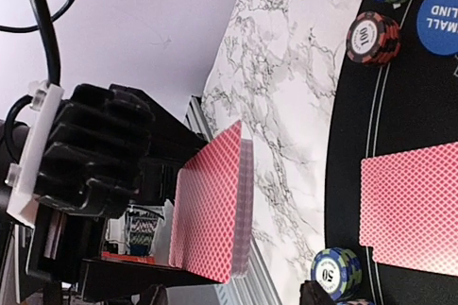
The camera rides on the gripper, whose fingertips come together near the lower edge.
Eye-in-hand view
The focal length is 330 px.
### From the tips of the fingers, how far is it to the red-backed card near (437, 214)?
roughly 137 millimetres

